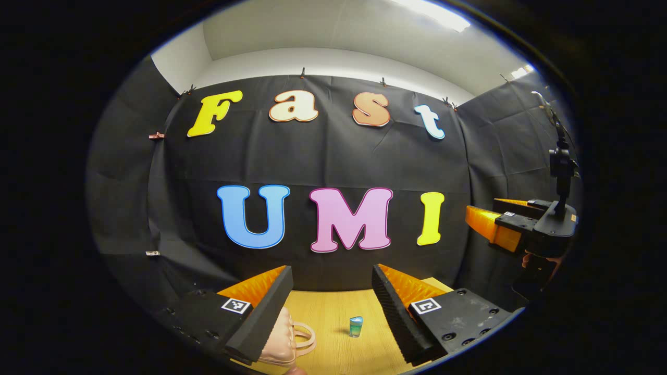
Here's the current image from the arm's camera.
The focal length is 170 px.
Based on this photo, what's the distance between the spot at <386, 81> and the wooden tabletop at <333, 312>, in cm?
Answer: Close to 153.4 centimeters.
Depth of the spot at <392, 282> from the viewer, in cm?
Answer: 10.8 centimeters, roughly.
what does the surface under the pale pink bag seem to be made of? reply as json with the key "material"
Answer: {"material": "wood"}
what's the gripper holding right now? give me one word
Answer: nothing
Which is at less depth: the wooden tabletop at <333, 312> or the spot at <385, 112>?
Answer: The closer one is the wooden tabletop at <333, 312>.
Say which is more distant from the camera: the spot at <215, 142> or the spot at <319, 95>.
Answer: The spot at <319, 95> is the more distant one.
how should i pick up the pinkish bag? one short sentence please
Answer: lift it gently by its looped handles.
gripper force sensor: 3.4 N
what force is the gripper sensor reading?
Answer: 3.4 N
